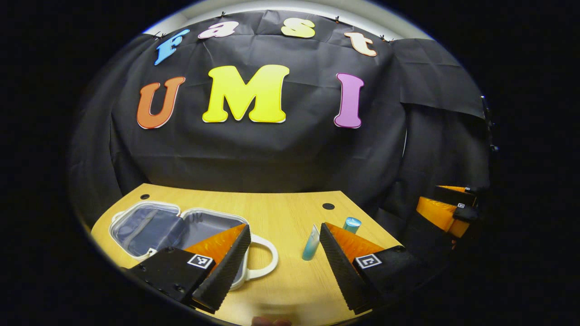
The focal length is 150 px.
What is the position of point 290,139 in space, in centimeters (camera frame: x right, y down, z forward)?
(0.5, -11.4, 56.3)

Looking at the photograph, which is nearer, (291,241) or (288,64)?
(291,241)

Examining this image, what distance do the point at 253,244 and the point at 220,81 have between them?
0.665m

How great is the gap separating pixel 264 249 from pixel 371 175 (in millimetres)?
667

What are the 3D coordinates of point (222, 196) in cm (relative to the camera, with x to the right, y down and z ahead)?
(-28.1, 15.3, 54.1)

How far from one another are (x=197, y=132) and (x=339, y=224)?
66.7 cm

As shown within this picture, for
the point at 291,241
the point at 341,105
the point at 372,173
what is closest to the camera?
the point at 291,241

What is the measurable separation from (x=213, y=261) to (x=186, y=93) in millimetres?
686

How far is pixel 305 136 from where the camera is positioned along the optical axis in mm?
570

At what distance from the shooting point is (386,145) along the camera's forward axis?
25.93 inches

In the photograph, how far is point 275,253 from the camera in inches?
10.50

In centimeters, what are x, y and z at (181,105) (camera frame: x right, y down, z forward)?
(-46.8, -28.8, 43.7)

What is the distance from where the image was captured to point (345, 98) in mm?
545

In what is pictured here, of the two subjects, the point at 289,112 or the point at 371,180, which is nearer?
the point at 289,112

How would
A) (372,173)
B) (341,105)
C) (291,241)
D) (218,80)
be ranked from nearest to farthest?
(291,241) → (218,80) → (341,105) → (372,173)

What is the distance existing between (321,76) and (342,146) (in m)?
0.375

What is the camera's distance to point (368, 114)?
0.593 meters

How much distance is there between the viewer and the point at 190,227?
0.981ft

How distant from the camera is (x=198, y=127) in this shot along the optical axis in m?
0.481

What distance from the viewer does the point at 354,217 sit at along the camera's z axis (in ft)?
1.547

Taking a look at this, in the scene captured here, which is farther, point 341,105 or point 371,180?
point 371,180

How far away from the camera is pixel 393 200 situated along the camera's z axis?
69.4cm

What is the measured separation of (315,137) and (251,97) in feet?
1.048
